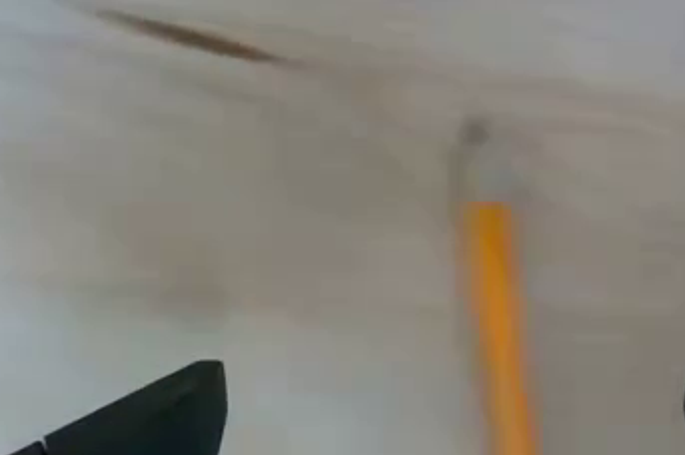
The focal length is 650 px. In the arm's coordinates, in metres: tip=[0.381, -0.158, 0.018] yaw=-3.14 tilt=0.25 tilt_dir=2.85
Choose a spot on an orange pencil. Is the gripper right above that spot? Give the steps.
Orange pencil: at (488, 212)
Where the gripper would land: (416, 338)
Error right in the picture ≈ 0.012 m
Error up in the picture ≈ 0.026 m
Picture right, in the arm's axes = (cos(yaw), sin(yaw)) = (cos(-3.14), sin(-3.14)) = (-1.000, -0.002)
Picture up, in the arm's axes = (-sin(yaw), cos(yaw)) = (0.002, -1.000)
Move = error right * picture right + error up * picture up = 0.012 * (-1.000, -0.002) + 0.026 * (0.002, -1.000) = (-0.012, -0.026) m
New position = tip + move = (0.381, -0.158) + (-0.012, -0.026) = (0.369, -0.184) m
Length of the move = sqrt((-0.012)^2 + (-0.026)^2) = 0.029 m
Lined up (within 0.02 m)? 0.029 >= 0.02, so no
